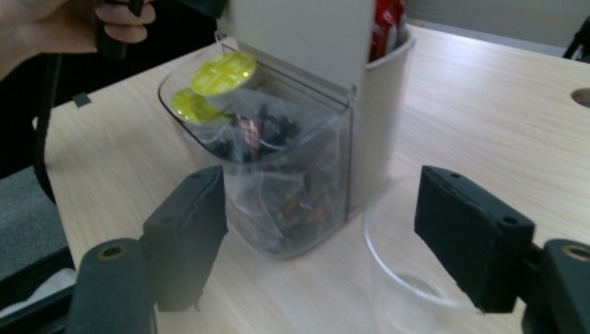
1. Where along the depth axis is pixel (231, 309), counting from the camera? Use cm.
Roughly 21.3 cm.
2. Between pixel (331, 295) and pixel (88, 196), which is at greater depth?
Pixel (88, 196).
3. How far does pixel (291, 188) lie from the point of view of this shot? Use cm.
Roughly 19.0 cm.
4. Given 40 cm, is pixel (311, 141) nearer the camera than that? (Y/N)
Y.
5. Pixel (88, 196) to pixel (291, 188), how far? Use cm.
Roughly 24.8 cm.
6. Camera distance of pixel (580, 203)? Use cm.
Roughly 24.4 cm.
